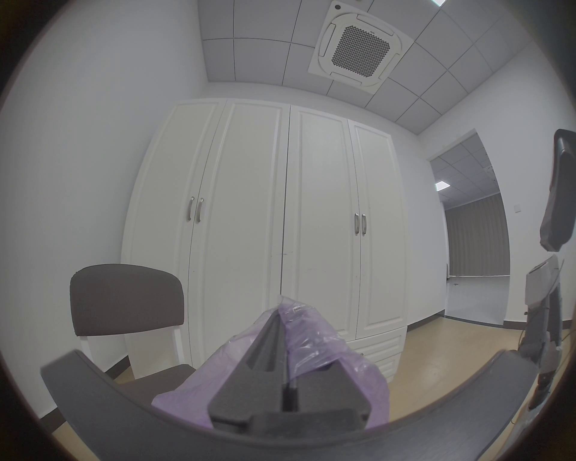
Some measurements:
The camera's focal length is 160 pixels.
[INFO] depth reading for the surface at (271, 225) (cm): 68
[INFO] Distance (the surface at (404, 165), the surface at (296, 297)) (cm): 218
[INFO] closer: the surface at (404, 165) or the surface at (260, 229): surface at (260, 229)
